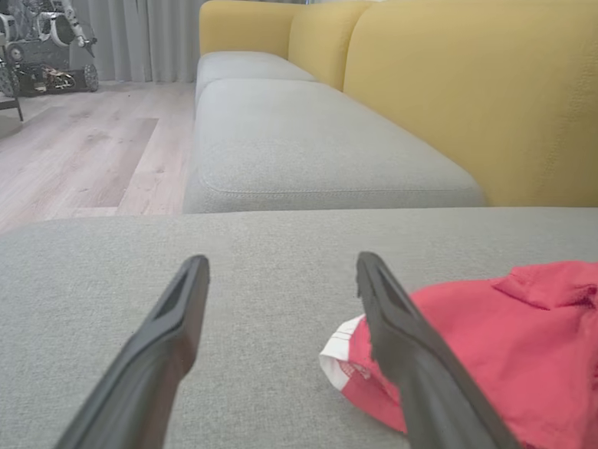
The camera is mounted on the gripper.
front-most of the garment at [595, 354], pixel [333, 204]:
The garment at [595, 354]
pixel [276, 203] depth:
0.63 meters
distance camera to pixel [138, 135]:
1.98 meters
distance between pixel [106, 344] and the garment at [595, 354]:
0.31 meters
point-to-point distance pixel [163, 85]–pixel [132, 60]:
0.42 meters
